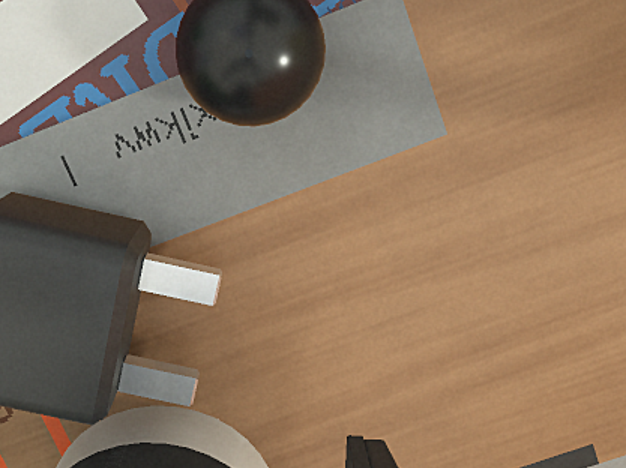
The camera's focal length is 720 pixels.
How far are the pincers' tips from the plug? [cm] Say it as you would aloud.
Four centimetres
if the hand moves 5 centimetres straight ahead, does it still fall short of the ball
No
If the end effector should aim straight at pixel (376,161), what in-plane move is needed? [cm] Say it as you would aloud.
Right by four centimetres and up by three centimetres
